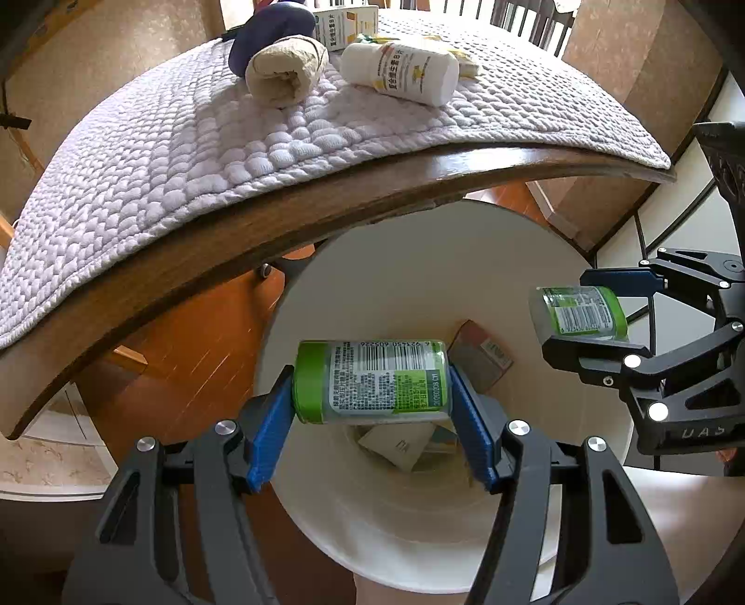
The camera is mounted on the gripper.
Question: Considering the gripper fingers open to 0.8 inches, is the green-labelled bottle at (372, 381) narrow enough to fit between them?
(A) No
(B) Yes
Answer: A

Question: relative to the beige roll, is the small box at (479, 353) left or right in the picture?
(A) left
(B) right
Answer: B

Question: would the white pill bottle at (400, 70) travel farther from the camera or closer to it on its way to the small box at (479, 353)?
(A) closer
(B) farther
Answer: B

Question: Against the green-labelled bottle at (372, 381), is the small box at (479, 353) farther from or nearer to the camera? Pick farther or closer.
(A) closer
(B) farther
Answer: B

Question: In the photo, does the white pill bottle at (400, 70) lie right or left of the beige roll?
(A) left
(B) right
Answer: B

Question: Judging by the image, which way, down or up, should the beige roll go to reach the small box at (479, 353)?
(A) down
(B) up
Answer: A

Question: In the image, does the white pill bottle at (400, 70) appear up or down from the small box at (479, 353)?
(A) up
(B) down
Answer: A

